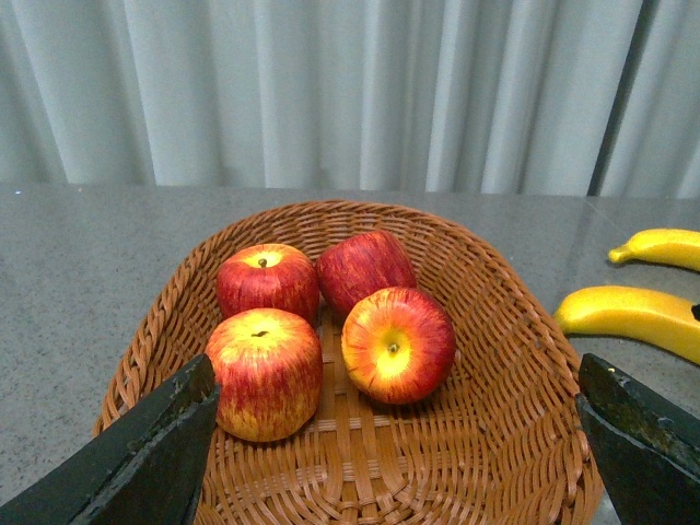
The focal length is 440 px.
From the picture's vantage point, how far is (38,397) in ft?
0.949

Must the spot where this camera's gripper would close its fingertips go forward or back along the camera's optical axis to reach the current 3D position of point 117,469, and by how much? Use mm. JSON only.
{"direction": "back", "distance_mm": 36}

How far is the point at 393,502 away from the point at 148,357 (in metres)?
0.148

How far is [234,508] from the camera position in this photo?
0.214m

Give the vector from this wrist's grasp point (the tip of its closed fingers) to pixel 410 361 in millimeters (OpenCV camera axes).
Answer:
(25, 30, 142)

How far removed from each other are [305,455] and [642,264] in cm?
42.1

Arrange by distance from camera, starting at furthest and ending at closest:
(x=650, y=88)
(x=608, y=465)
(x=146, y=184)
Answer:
(x=146, y=184)
(x=650, y=88)
(x=608, y=465)

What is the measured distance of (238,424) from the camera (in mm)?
229

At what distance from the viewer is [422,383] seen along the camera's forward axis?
244 mm

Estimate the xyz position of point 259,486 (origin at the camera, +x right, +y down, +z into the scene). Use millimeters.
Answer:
(-47, 112, 225)

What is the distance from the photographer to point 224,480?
225 millimetres

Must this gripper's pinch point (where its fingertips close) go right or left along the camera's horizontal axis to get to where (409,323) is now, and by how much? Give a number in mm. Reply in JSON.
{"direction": "right", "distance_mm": 25}

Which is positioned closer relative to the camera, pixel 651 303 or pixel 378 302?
pixel 378 302

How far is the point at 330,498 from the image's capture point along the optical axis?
22.1 centimetres

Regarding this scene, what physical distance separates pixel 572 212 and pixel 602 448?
1.861 feet

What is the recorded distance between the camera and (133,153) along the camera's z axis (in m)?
0.663

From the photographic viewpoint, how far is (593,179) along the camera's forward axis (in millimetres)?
657

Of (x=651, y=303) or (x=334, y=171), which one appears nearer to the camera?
(x=651, y=303)

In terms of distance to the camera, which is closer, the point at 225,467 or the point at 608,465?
the point at 608,465

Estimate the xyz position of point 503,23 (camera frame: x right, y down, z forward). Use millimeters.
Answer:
(199, -317, 558)

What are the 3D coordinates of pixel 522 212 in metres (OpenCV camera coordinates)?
(0.232, -0.076, 0.585)

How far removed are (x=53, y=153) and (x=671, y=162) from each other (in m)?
0.918

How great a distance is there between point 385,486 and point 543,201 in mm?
516

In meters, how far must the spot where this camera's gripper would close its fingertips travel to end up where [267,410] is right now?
0.143

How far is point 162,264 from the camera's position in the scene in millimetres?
446

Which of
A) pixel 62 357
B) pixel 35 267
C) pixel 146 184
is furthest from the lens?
pixel 146 184

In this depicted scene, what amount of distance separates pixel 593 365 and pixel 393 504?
162 millimetres
